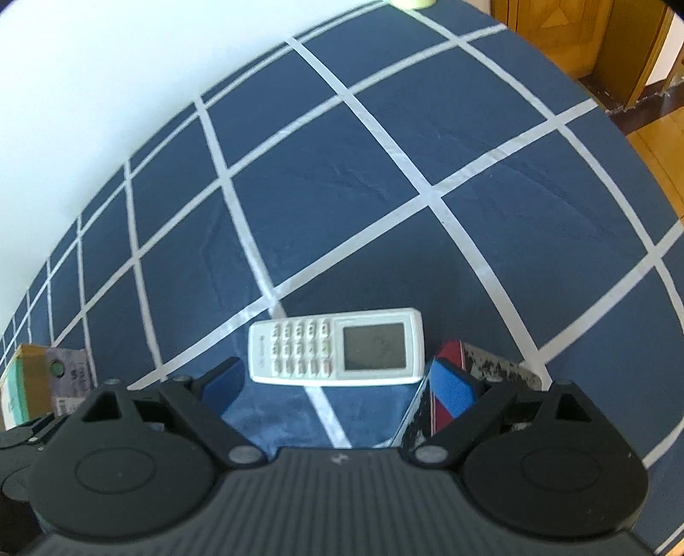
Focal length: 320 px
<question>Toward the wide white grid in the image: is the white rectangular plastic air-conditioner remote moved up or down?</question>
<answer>Up.</answer>
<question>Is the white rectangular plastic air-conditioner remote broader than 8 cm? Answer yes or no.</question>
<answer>No.</answer>
